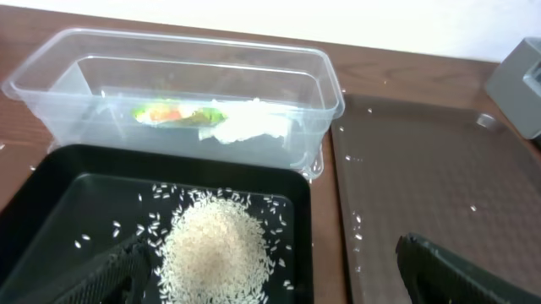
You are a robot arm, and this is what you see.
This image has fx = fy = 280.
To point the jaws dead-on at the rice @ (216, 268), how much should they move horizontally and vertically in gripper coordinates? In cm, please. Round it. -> Left: 5 cm, then down: 14 cm
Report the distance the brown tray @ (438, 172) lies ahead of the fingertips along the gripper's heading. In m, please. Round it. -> 0.26 m
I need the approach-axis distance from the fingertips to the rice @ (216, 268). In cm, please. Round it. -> 11 cm
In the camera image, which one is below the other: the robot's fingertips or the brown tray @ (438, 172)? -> The robot's fingertips
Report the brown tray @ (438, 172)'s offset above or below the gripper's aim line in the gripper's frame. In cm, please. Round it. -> Down: 12 cm
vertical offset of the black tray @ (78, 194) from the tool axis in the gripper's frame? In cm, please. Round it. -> Down: 10 cm
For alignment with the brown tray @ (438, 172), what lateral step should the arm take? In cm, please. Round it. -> Right: 23 cm
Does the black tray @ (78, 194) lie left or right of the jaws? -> Left
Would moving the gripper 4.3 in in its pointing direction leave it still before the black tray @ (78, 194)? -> Yes
